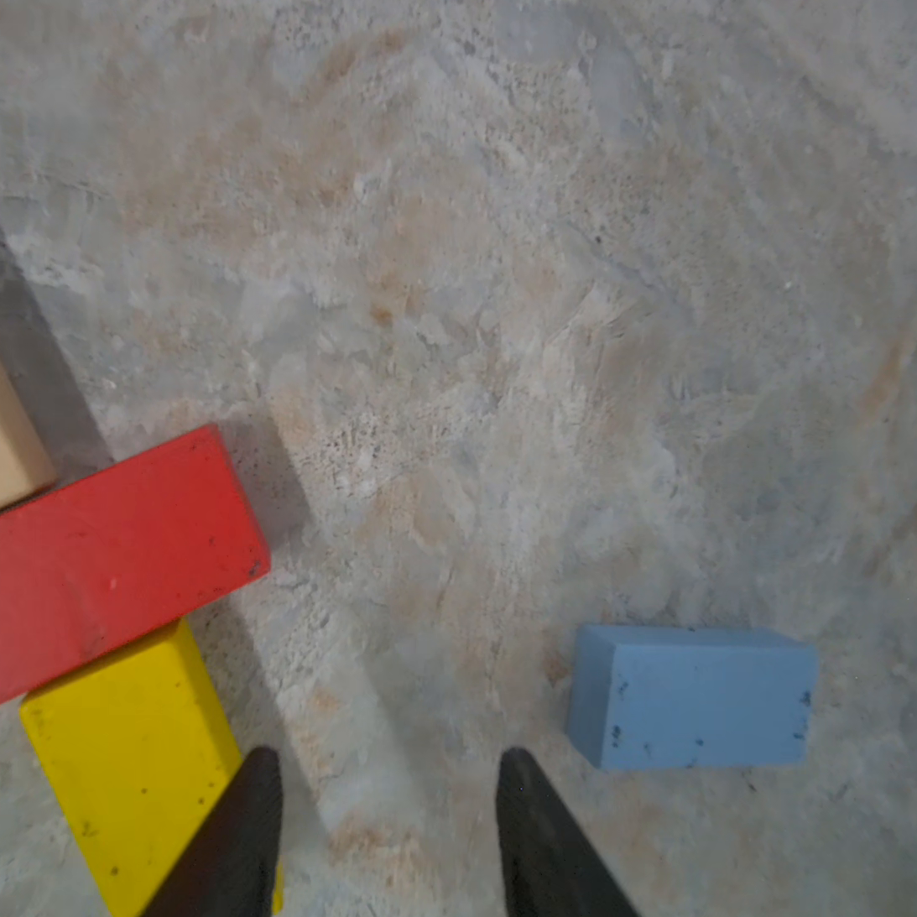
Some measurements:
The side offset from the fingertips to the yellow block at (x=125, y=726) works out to 5.3 cm left.
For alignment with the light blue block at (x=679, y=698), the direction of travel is right.
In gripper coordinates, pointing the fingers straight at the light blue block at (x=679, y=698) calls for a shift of 6.9 cm right and 2.3 cm down.
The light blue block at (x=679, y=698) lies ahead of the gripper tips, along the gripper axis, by 3.7 cm.
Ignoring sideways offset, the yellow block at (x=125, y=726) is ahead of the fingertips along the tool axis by 1.3 cm.
